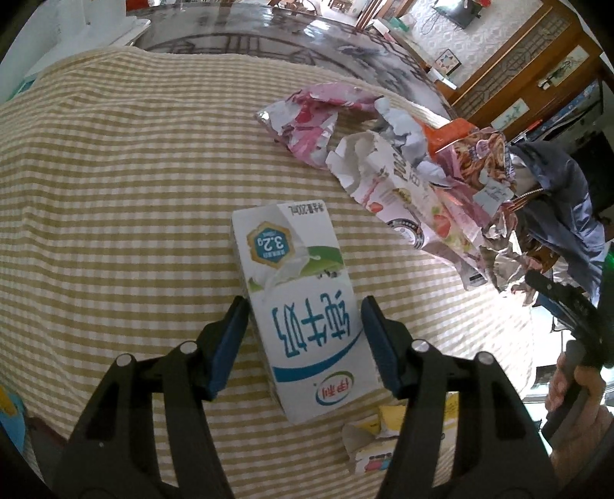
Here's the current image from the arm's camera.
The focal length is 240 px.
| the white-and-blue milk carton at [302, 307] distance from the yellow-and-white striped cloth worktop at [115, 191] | 15.3 cm. |
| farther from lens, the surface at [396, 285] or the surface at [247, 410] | The surface at [396, 285]. |
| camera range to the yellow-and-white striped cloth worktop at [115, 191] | 12.7 cm. |
